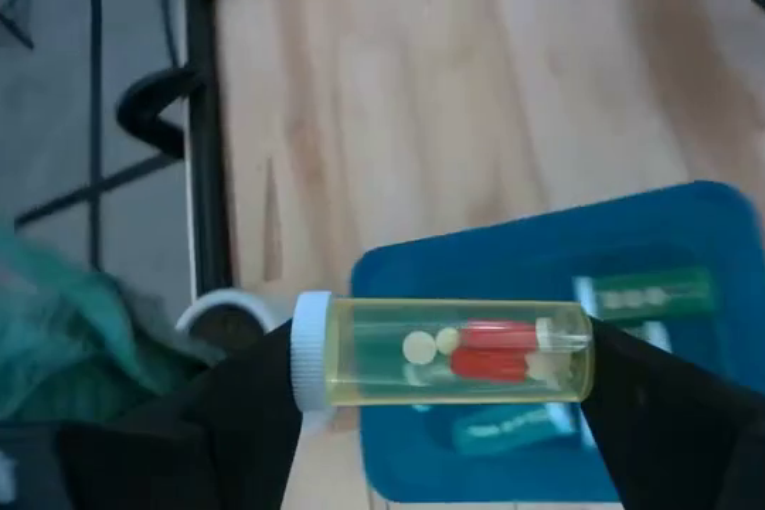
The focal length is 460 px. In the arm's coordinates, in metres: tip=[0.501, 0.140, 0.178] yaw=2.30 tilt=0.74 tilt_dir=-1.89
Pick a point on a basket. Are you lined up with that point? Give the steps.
Basket: at (713, 269)
Going straight down, the gripper lands at: (445, 339)
Gap right in the picture ≈ 0.084 m
Gap up in the picture ≈ 0.044 m
Picture right, in the arm's axes = (cos(yaw), sin(yaw)) = (cos(2.30), sin(2.30)) = (-0.666, 0.746)
Picture up, in the arm's axes = (-sin(yaw), cos(yaw)) = (-0.746, -0.666)
Move = gap right × picture right + gap up × picture up = 0.084 × (-0.666, 0.746) + 0.044 × (-0.746, -0.666) = (-0.089, 0.033) m
Goal = tip + move = (0.501, 0.140) + (-0.089, 0.033) = (0.412, 0.173) m
Distance to move = √((-0.089)² + 0.033²) = 0.095 m
Lined up (within 0.02 m)? 0.095 ≥ 0.02, so no
